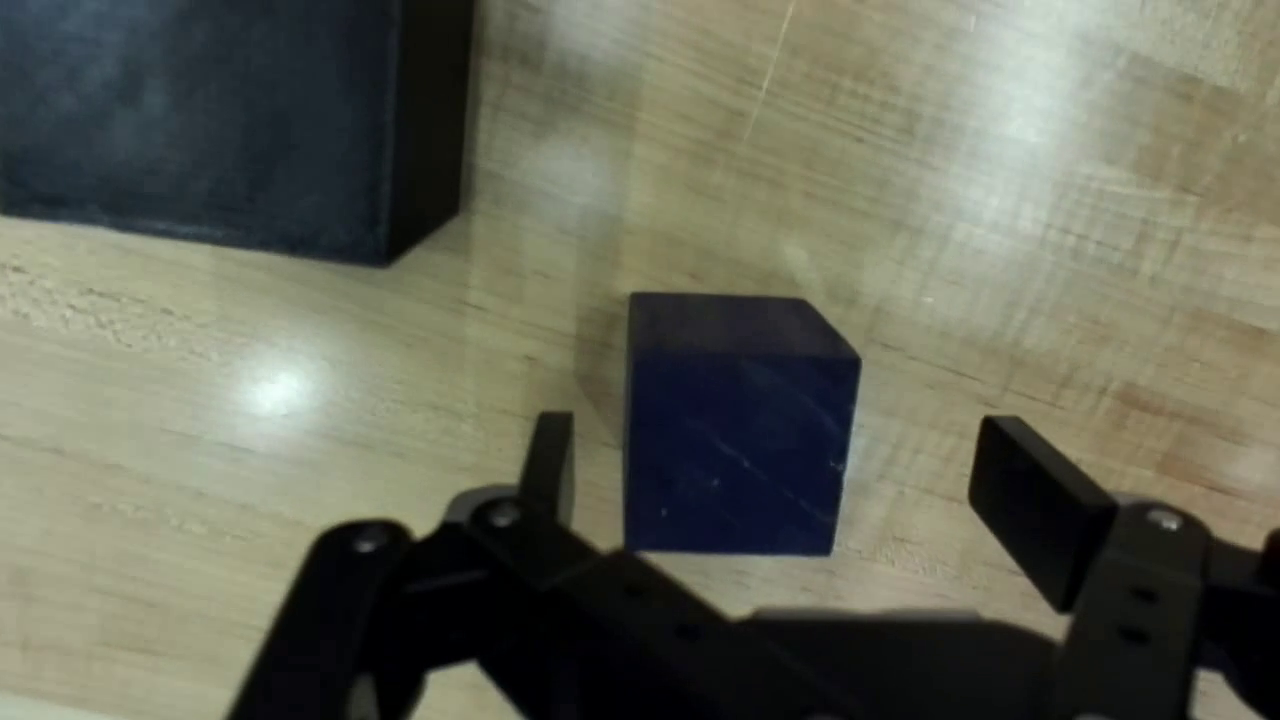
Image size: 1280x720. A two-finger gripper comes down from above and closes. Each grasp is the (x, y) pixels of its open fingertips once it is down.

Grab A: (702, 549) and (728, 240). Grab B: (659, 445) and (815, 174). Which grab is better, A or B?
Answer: A

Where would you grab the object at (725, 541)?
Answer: [[555, 374], [897, 379]]

